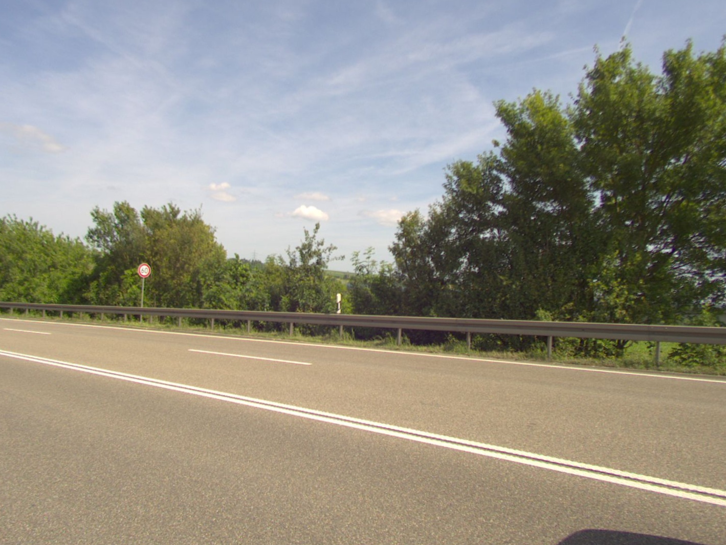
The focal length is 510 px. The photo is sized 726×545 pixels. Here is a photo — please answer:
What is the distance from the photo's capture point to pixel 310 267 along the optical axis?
64.7 feet

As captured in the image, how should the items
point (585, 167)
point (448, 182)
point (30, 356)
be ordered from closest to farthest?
point (30, 356)
point (585, 167)
point (448, 182)

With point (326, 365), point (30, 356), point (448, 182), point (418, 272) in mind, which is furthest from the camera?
point (418, 272)

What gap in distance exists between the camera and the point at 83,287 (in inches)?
1142

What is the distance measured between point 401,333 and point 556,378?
24.8ft

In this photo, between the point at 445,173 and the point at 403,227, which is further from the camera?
the point at 403,227

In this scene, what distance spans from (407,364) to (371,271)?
677 cm

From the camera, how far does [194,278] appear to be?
23218mm

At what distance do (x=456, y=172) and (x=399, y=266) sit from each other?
4151 mm

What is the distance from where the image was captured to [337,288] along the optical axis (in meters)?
20.0

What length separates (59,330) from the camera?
65.2ft

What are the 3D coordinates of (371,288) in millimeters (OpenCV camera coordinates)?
(251, 500, 16846)

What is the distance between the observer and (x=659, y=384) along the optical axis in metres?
8.44

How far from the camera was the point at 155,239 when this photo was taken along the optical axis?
26.3 meters

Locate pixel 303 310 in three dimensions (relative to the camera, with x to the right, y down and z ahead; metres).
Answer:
(-2.27, 1.39, 19.05)

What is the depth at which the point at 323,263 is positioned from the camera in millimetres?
20440

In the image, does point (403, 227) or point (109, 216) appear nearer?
point (403, 227)

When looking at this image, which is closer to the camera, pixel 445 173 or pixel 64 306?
pixel 445 173

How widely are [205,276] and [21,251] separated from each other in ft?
70.3

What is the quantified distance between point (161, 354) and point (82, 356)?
1841mm

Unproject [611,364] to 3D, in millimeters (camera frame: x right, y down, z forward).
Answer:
(4904, 1780, 10683)

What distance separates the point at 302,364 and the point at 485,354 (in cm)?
453

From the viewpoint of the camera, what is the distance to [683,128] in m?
1.72
